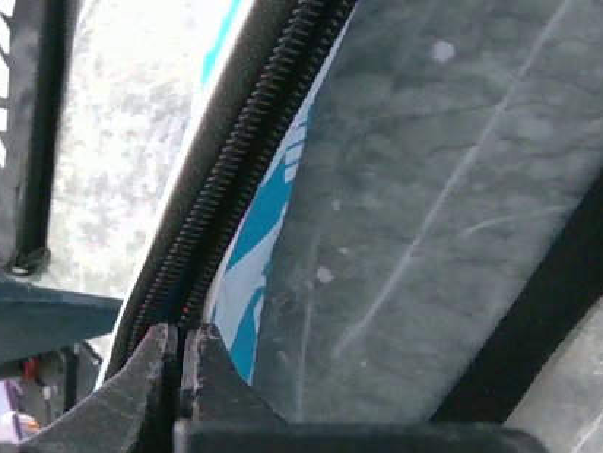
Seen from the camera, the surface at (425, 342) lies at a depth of 0.22 metres.
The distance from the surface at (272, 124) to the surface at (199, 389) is 0.06 metres.
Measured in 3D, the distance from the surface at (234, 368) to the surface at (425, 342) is 0.13 metres.
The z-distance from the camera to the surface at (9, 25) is 0.43 metres.
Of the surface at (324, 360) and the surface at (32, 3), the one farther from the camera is the surface at (32, 3).
